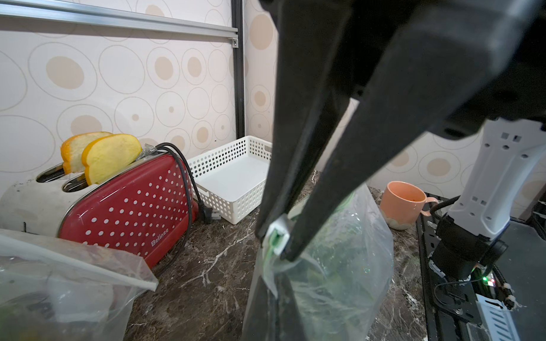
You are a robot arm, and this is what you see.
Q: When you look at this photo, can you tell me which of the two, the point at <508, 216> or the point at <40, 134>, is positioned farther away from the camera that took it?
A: The point at <40, 134> is deeper.
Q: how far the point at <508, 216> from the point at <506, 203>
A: ~0.031 m
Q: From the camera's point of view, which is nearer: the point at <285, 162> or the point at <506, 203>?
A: That would be the point at <285, 162>.
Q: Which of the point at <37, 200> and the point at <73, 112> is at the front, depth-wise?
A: The point at <37, 200>, it seems.
